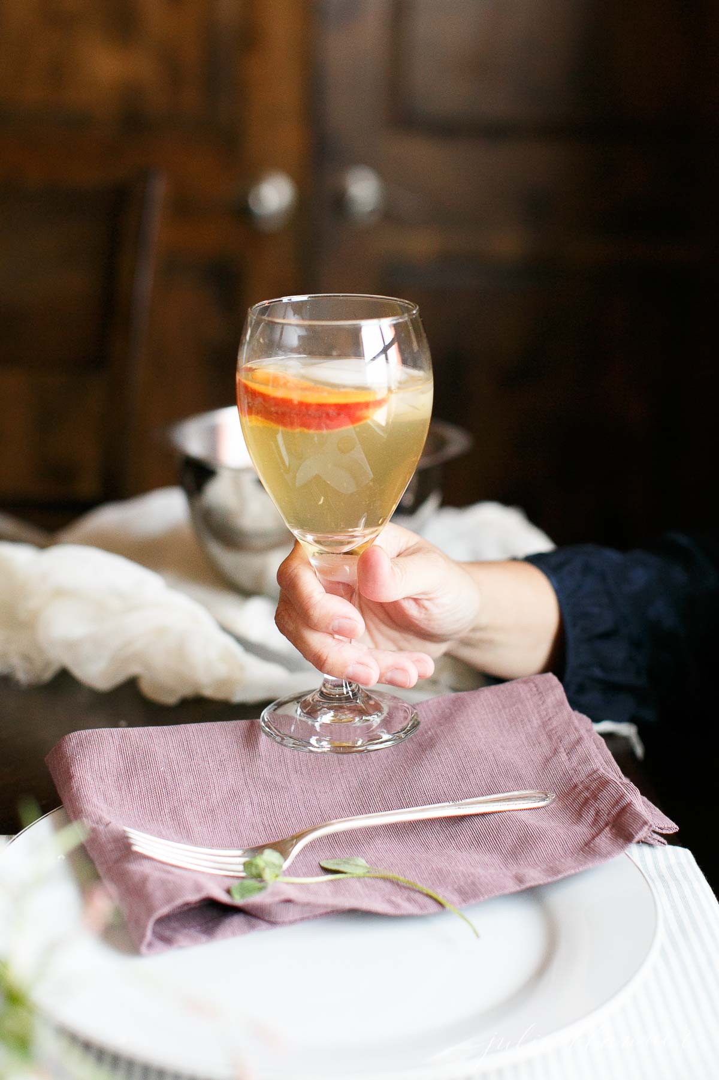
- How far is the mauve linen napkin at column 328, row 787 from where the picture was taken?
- 0.66 metres
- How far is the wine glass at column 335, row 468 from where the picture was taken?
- 0.71 metres
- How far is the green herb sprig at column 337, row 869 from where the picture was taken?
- 0.59 metres
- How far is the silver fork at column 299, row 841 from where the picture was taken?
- 0.60 metres
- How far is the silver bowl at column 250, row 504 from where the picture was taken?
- 0.97 metres
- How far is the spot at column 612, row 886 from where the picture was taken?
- 0.59 metres
